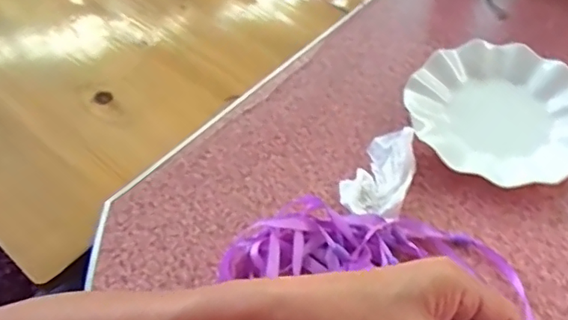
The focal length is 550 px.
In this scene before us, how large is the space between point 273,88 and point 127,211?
0.195 m

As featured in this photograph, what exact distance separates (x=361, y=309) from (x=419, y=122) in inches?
11.14

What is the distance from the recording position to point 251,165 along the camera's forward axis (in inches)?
21.61

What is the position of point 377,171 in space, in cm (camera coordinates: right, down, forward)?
(9.1, 1.0, 52.1)

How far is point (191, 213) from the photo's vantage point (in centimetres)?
52.2

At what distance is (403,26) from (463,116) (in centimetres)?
15.3

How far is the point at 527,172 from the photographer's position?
1.659 ft

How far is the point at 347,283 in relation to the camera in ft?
1.023

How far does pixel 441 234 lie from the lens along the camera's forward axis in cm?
48.2

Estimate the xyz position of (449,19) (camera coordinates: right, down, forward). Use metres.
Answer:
(0.205, -0.173, 0.652)

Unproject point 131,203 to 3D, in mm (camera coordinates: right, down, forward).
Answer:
(-139, 38, 534)

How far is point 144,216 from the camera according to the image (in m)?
0.526

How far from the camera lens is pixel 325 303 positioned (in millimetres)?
307

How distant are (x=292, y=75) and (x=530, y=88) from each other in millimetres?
258

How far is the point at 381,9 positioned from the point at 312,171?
0.251 meters

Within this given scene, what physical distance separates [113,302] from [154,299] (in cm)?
2.7

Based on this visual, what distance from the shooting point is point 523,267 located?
46.2cm

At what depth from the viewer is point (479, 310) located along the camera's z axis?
1.015ft
